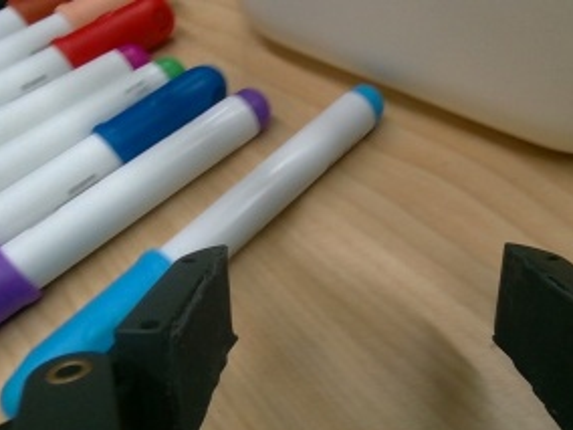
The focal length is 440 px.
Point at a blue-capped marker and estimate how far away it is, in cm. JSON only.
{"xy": [257, 198], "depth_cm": 12.9}
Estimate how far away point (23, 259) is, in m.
0.114
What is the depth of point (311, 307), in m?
0.124
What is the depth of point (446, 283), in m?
0.128
